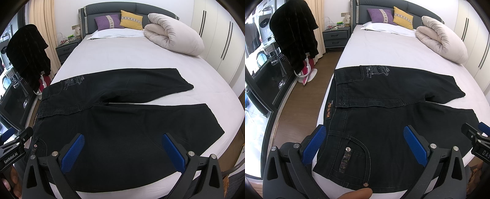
Q1. I need to know: is the spot at (417,97) nearer the camera than the spot at (388,117) is?
A1. No.

Q2. Let me check the distance from the spot at (388,117) to the spot at (424,140).
A2. Looks like 17.5 cm.

Q3. How far from the camera would you say the spot at (331,144) is?
A3. Somewhere near 19.2 cm.

Q4. Camera-wise, the spot at (359,149) or the spot at (396,117), which is closer?
A4. Going with the spot at (359,149).

Q5. What's the depth to the spot at (425,132)?
A5. Roughly 22.2 cm.

Q6. Checking: how far is the spot at (424,140) from my camera right now?
A6. The depth is 7.4 cm.

